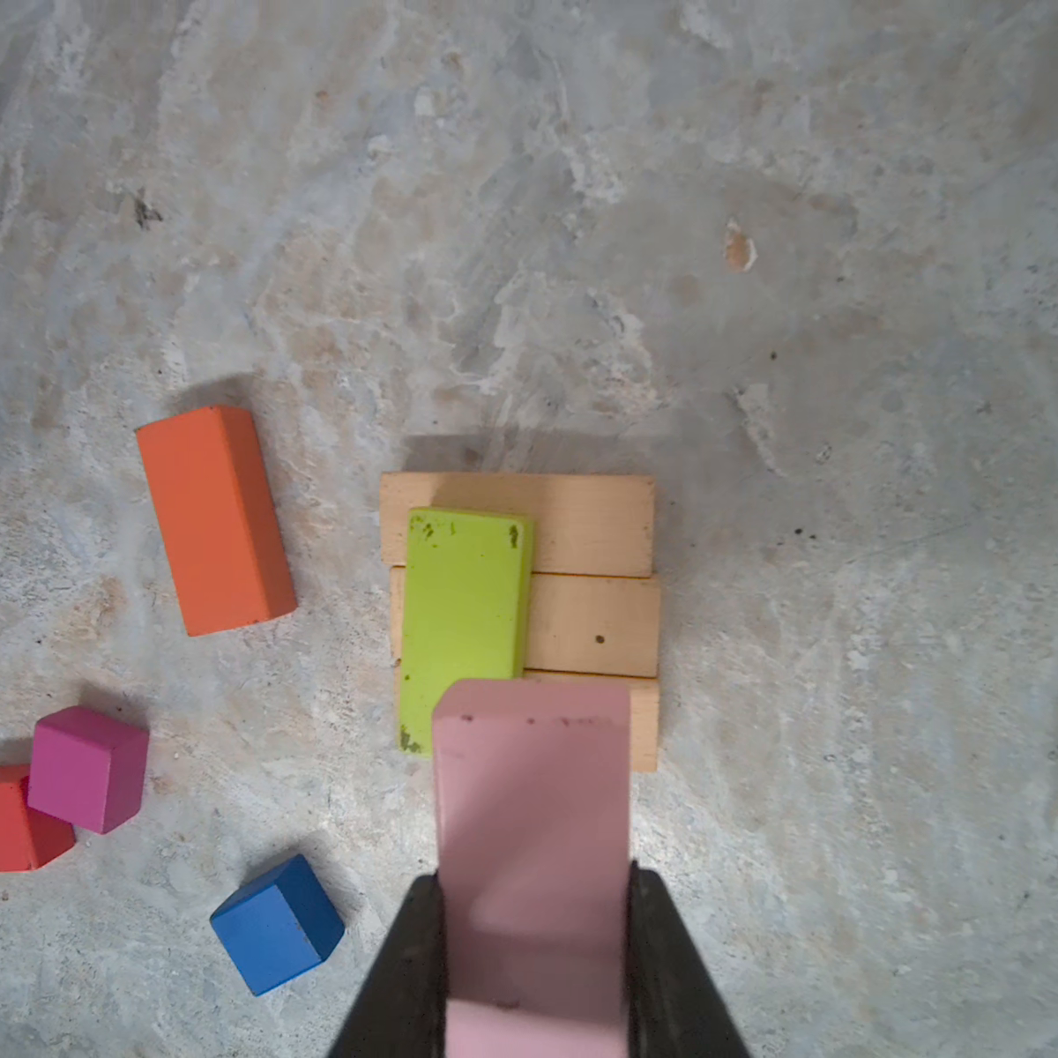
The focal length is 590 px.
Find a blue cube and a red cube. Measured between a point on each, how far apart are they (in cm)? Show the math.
Blue cube: at (279, 927), depth ~ 18.6 cm
Red cube: at (14, 839), depth ~ 20.1 cm
Difference in the image plane ~ 9.9 cm
Depth difference = 20.1 - 18.6 = 1.5 cm
Total distance = sqrt(difference in the image plane**2 + depth difference**2) = sqrt(9.9**2 + 1.5**2) = 10.0 cm
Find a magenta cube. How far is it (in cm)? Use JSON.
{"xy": [90, 751], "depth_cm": 19.0}
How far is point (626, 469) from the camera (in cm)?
16.6
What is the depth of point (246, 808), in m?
0.201
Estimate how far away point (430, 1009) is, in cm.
7.4
